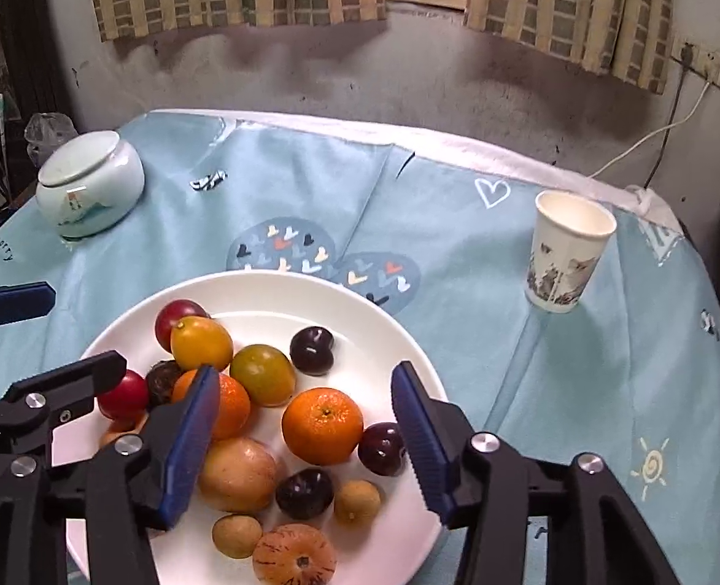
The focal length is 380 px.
**Question:** camera to the surface at 59,447 distance pls
Answer in mm. Return JSON.
**Answer:** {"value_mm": 171}

**Question:** Report the depth value at the surface at 195,199. Answer in mm. Return JSON.
**Answer:** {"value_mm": 373}

**Question:** What is the distance between the surface at 282,253 and the surface at 59,447, measured point to point? Answer in mm. Return JSON.
**Answer:** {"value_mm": 245}

**Question:** Measure the surface at 19,445 to the surface at 383,544, straight line. Answer in mm. Return JSON.
**Answer:** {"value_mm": 179}

**Question:** Camera distance of the surface at 19,445? Answer in mm. Return JSON.
**Answer:** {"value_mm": 66}

